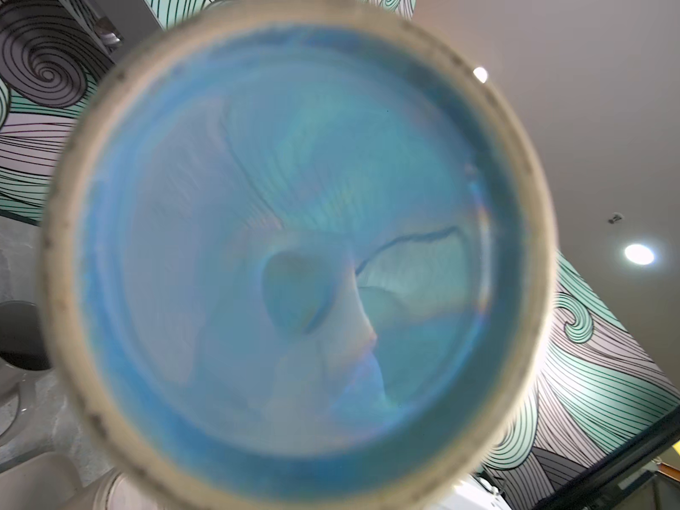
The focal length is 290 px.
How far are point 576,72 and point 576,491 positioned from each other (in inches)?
60.47

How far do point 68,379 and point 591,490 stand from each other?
965mm

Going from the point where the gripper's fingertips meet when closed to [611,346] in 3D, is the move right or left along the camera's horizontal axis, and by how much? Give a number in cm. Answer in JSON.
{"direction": "right", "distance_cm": 65.1}

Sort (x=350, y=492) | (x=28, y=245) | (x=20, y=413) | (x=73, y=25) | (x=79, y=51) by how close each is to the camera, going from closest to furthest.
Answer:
(x=350, y=492) → (x=20, y=413) → (x=73, y=25) → (x=79, y=51) → (x=28, y=245)

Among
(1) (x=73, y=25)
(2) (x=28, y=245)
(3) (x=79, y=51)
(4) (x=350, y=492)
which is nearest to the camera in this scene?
(4) (x=350, y=492)

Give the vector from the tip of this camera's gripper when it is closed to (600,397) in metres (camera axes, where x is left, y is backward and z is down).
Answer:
(-0.610, -0.637, 0.257)

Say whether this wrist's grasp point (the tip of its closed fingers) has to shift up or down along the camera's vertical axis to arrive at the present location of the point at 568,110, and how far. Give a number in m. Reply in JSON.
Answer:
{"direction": "up", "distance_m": 0.699}

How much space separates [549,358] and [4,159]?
1.156m

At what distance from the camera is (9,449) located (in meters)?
0.276

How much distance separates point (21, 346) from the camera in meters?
0.282

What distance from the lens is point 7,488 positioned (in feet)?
0.839

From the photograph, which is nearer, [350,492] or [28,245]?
[350,492]

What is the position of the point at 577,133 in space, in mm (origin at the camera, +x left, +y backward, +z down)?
(-1168, -1585, -563)

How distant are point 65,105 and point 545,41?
1.722m

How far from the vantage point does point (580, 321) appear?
2.500 ft

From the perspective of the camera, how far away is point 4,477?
0.842ft

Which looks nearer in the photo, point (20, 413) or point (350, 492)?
point (350, 492)

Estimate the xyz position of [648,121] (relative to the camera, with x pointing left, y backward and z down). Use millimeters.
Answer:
(-1409, -1509, -573)

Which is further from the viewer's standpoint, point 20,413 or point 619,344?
point 619,344

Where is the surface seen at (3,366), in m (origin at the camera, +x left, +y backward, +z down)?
(0.308, -0.225, 0.095)

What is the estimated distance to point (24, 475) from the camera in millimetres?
272

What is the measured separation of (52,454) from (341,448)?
1.424ft

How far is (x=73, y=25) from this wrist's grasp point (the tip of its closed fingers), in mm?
554

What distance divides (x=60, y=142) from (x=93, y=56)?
158 millimetres

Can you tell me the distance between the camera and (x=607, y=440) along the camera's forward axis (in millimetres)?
710

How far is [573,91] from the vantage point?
146.9 centimetres

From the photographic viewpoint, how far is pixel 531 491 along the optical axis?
68.9 centimetres
